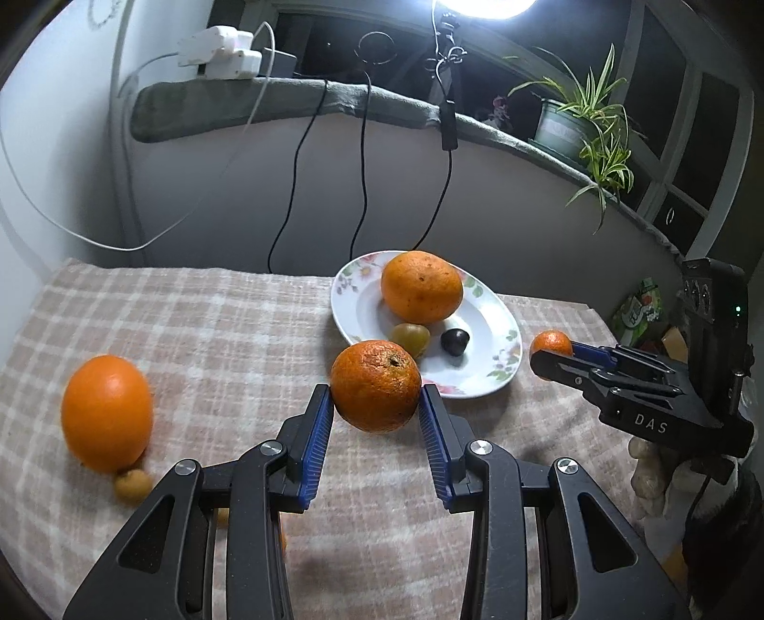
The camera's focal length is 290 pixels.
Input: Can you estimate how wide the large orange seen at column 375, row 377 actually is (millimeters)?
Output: 35 mm
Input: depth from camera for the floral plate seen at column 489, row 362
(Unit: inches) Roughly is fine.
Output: 9 in
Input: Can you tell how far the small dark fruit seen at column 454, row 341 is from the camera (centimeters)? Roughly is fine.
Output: 24 cm
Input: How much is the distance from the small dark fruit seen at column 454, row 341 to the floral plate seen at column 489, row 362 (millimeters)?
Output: 36 mm
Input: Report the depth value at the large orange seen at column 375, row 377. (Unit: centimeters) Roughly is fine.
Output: 10 cm
